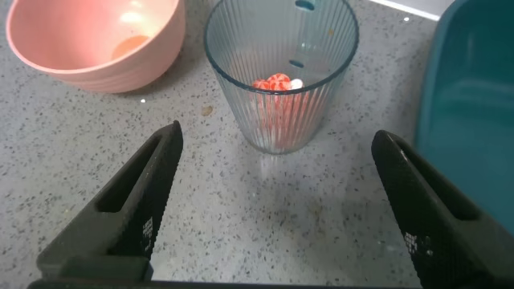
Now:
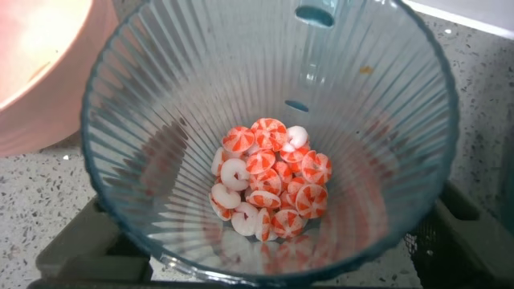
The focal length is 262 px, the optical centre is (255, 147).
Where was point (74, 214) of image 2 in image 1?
[151, 134]
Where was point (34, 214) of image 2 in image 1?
[125, 135]
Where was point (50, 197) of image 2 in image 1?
[134, 125]
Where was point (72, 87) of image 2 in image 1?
[164, 45]
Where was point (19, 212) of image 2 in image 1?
[115, 134]
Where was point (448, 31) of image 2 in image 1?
[406, 19]
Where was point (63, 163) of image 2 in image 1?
[141, 104]
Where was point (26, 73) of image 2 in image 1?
[112, 46]
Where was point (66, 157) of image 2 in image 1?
[143, 100]
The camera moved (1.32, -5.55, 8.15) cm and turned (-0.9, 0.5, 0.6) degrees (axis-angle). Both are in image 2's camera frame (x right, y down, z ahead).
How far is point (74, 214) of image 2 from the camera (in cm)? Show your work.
In image 1: (151, 134)
Lens distortion: small
Corrected for the turn = (151, 134) rotated by (0.9, -0.5, -0.6) degrees = (148, 131)
Shift in y = 131 - 214 = -83 px
Pixels from centre = 131 - 147 = -16 px
Depth = (focal length * move down - pixels from centre * move ahead) / shift = (262 * (-5.55) - (-16) * 8.15) / (-83) = (-1454.1 - (-130.4)) / (-83) = -1323.7 / (-83) = 15.9 cm
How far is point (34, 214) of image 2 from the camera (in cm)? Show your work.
In image 1: (125, 135)
Lens distortion: small
Corrected for the turn = (125, 135) rotated by (0.9, -0.5, -0.6) degrees = (122, 132)
Shift in x = 122 - 34 = 88 px
Pixels from centre = 122 - 255 = -133 px
Depth = (focal length * move right - pixels from centre * move ahead) / shift = (262 * 1.32 - (-133) * 8.15) / 88 = (345.84 - (-1083.95)) / 88 = 1429.79 / 88 = 16.2 cm
